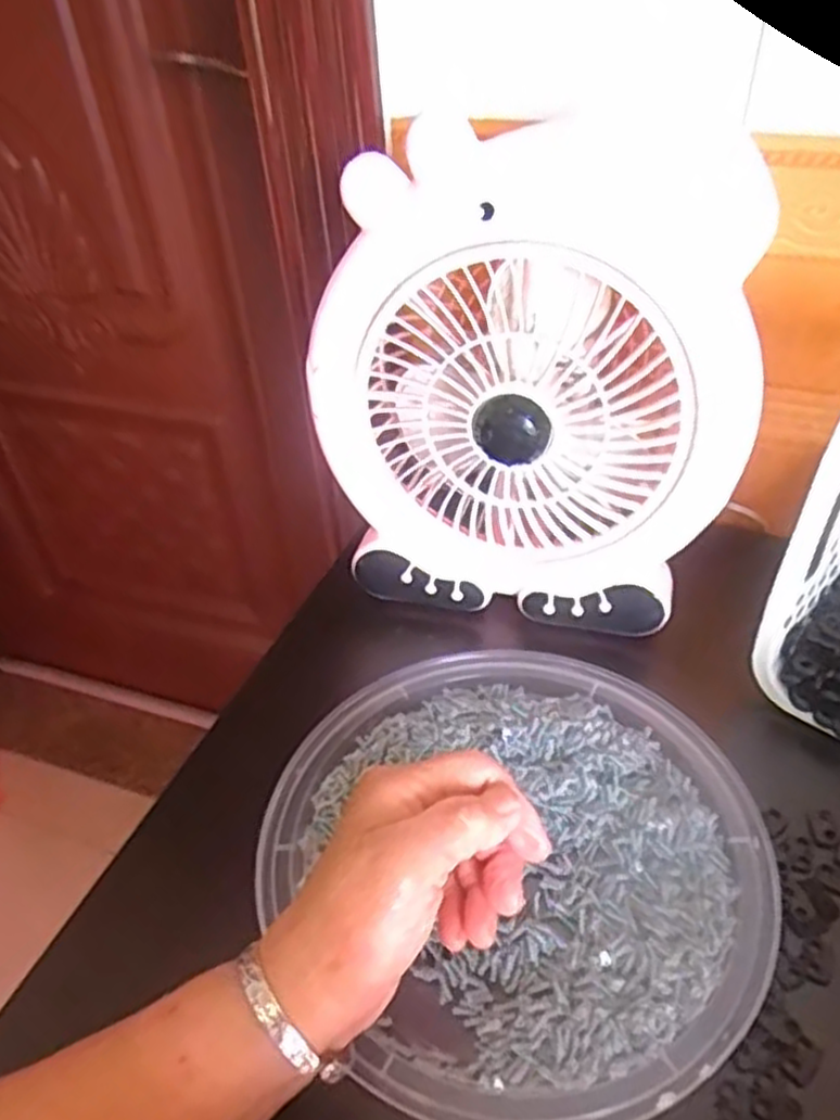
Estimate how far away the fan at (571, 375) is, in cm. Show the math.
Endpoints: (561, 117), (561, 627)
Actual span ≈ 28.0 cm
Apparent span = 627 - 117 = 510 px
Focal length ≈ 810 px
Depth = focal length × actual span / apparent span = 810 × 28.0 / 510 = 44.5 cm
